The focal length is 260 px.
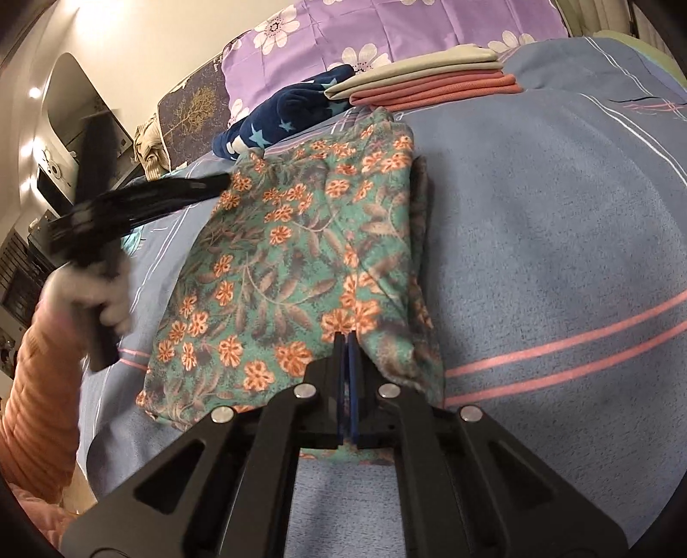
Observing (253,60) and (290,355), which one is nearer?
(290,355)

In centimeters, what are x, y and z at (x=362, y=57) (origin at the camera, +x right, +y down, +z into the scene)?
(6.5, -74.3, 68.8)

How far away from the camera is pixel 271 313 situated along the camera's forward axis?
13.5 cm

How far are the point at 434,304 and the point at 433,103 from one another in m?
0.253

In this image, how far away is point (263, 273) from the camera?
6.04 inches

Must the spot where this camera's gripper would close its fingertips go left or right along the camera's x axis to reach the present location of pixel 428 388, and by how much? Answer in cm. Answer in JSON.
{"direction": "right", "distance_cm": 3.1}

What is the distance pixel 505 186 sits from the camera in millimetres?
129

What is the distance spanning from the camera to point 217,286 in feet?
0.545

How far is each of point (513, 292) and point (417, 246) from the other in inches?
2.17

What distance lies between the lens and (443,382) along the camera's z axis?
9.3 cm

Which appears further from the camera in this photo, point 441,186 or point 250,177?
point 250,177

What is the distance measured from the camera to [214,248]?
19.3 cm

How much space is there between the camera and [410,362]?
8.7 centimetres

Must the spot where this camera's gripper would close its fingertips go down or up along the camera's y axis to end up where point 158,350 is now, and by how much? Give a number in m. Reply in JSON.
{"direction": "down", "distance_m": 0.021}

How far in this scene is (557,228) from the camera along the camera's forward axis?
99 mm

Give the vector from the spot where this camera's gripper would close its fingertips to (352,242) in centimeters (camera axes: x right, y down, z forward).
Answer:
(0.3, -5.1, 0.3)

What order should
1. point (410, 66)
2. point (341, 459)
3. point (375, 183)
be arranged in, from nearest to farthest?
point (341, 459) < point (375, 183) < point (410, 66)

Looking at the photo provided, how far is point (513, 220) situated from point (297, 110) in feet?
1.189

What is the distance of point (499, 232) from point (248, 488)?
143 mm

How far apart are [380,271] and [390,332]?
29 millimetres

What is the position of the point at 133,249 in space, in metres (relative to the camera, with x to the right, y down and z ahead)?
(-0.632, -0.069, 0.607)

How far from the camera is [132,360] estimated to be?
195mm

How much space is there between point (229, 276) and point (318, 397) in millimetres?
120

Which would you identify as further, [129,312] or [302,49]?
[302,49]

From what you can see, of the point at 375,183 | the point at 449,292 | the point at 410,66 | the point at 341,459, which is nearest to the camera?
the point at 341,459

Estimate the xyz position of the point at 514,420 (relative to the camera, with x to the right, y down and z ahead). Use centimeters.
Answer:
(6.2, 5.4, 7.0)

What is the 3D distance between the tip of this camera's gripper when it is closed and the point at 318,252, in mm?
51
